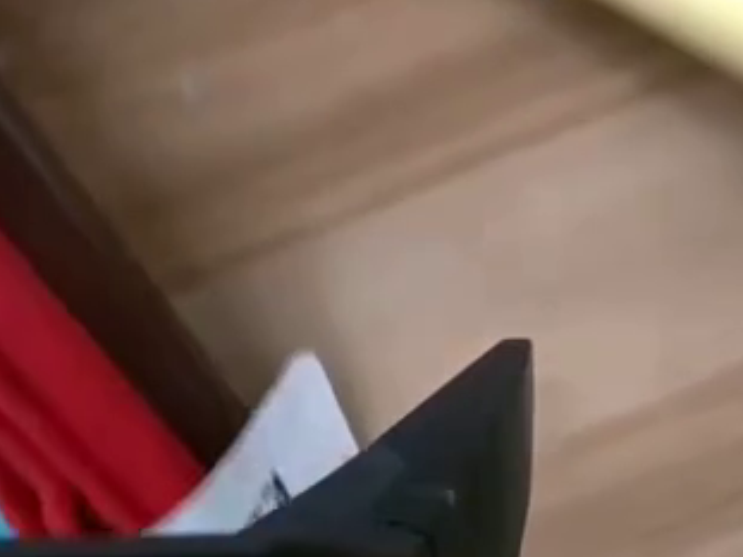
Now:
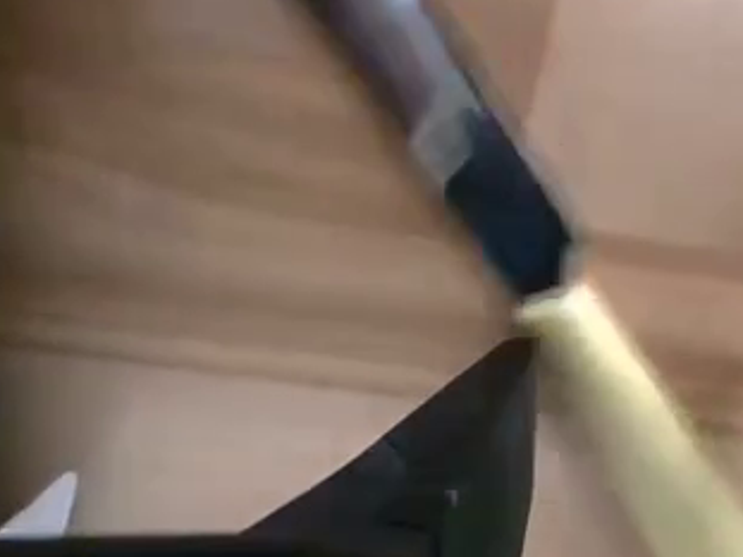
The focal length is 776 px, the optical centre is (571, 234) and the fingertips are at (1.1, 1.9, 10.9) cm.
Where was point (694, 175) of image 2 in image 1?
out of view
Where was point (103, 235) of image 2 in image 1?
[205, 135]
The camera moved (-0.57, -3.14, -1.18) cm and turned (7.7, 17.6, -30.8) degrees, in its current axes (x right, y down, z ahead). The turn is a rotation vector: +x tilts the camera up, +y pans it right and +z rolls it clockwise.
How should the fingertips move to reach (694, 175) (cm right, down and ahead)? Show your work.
Match in image 1: out of view, so can't triangulate
Depth by eye ≈ 10.3 cm
Right of the camera = (x - centre x) * depth / focal length = (694 - 571) * 10.3 / 776 = 1.6 cm
Down from the camera = (y - centre y) * depth / focal length = (175 - 234) * 10.3 / 776 = -0.8 cm
From the fingertips = (right, down, depth) - fingertips = (1.6, -0.8, 10.3) - (1.1, 1.9, 10.9) = (0.5, -2.7, -0.6) cm
Between the fingers? no
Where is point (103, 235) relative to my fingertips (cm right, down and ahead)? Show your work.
Match in image 1: (205, 135)
Lens distortion: small
Corrected for the turn = (205, 135) rotated by (-7.7, -17.6, 30.8) degrees = (-16, -47)
Parallax in y = -47 - 235 = -282 px
Pixels from centre = -47 - 234 = -281 px
Depth = (focal length * move down - pixels from centre * move ahead) / parallax = (776 * (-3.14) - (-281) * (-1.18)) / (-282) = (-2436.64 - 331.58) / (-282) = -2768.22 / (-282) = 9.8 cm
Right of the camera = (x - centre x) * depth / focal length = (103 - 571) * 9.8 / 776 = -5.9 cm
Down from the camera = (y - centre y) * depth / focal length = (235 - 234) * 9.8 / 776 = 0.0 cm
From the fingertips = (right, down, depth) - fingertips = (-5.9, 0.0, 9.8) - (1.1, 1.9, 10.9) = (-7.0, -1.9, -1.1) cm
Between the fingers? no
